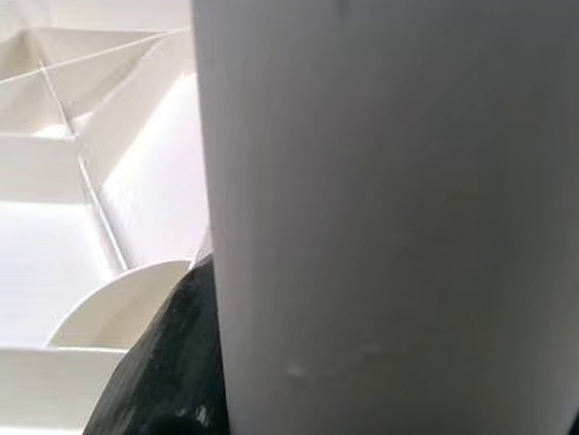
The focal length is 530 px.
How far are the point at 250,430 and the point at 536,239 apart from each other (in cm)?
3.7

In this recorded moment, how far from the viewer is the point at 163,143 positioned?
0.265 meters

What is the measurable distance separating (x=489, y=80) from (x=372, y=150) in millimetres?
12

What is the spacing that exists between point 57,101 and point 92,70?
29 mm

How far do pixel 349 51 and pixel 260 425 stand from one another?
0.040m

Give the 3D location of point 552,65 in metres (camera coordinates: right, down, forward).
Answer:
(0.022, -0.013, 0.043)

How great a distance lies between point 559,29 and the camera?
4.2cm

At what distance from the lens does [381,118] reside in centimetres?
4.8

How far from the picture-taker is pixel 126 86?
0.294 metres

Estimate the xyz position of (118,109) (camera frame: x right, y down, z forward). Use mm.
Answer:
(-89, -57, 280)

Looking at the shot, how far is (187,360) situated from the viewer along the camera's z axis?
0.060m

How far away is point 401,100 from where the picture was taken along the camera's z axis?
4.6cm

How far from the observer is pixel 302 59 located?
4.8cm

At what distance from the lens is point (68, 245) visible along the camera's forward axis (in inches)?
8.18

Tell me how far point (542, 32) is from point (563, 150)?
0.011 meters

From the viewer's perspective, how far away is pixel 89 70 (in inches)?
11.26

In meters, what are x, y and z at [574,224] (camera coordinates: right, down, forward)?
(0.028, 0.001, 0.052)
